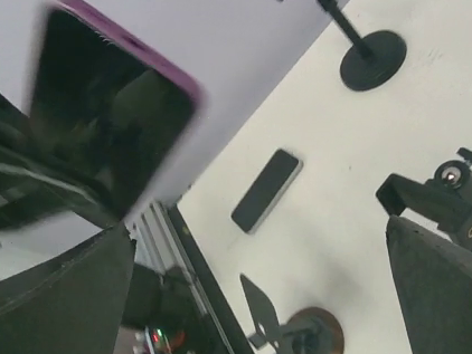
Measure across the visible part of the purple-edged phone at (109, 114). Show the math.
Real span ~ 6.8 cm
Endpoints: (34, 62), (166, 154)
Span in pixels = sqrt((166 - 34)**2 + (154 - 62)**2) = 161 px
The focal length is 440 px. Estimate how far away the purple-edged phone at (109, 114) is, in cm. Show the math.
Distance from the camera = focal length * real span / span in pixels = 440 * 6.8 / 161 = 18.6 cm
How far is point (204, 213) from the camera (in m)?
0.807
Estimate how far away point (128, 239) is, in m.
0.143
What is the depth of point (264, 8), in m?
0.851
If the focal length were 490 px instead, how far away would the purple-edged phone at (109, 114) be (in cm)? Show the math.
Distance from the camera = focal length * real span / span in pixels = 490 * 6.8 / 161 = 20.7 cm
